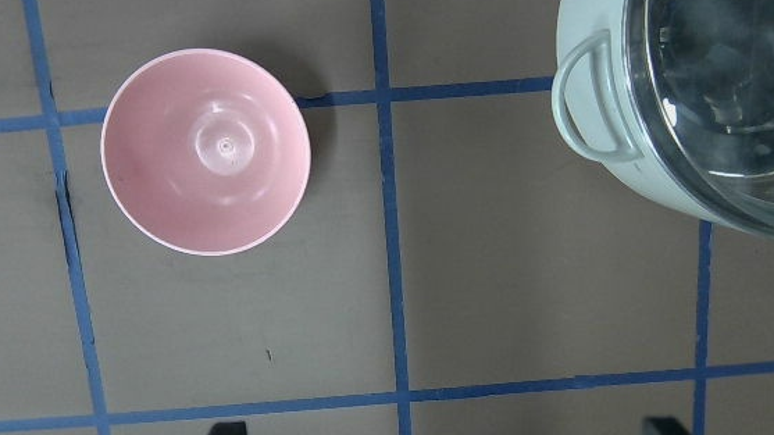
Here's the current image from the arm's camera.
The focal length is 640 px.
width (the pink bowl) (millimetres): 134
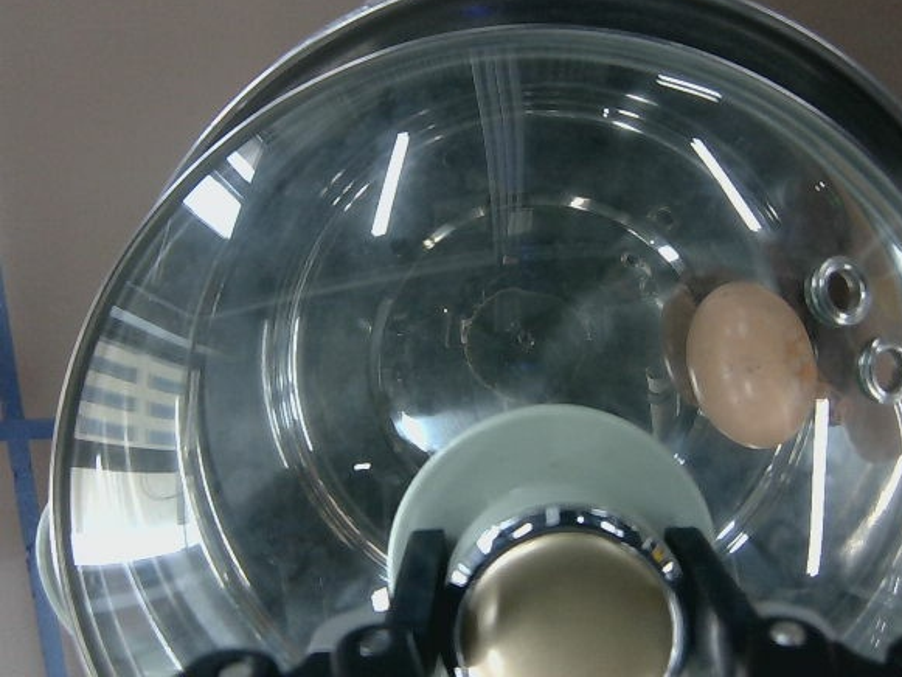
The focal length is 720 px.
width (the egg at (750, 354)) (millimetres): 43
